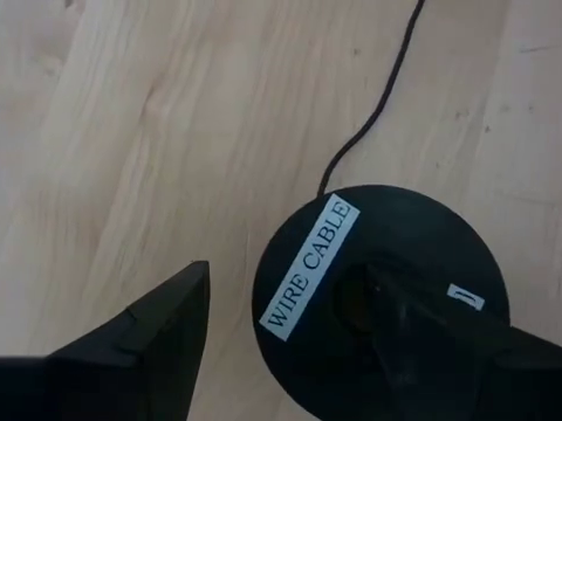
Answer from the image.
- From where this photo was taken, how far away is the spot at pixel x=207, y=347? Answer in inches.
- Approx. 5.3 inches.
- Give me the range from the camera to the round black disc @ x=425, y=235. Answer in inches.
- Approx. 4.1 inches.
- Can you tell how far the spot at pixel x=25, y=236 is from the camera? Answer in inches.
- Approx. 5.8 inches.
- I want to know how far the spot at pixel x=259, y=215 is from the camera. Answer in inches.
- Approx. 5.6 inches.
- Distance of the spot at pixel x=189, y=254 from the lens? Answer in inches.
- Approx. 5.6 inches.
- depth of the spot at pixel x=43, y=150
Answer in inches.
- Approx. 6.0 inches.
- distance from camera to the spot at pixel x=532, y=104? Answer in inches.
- Approx. 5.5 inches.
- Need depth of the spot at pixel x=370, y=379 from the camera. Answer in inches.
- Approx. 3.9 inches.
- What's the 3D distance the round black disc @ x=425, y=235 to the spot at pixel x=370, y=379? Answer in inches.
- Approx. 1.6 inches.
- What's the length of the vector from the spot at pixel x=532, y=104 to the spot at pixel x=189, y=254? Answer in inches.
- Approx. 5.3 inches.
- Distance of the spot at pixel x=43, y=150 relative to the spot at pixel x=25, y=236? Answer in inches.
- Approx. 1.5 inches.
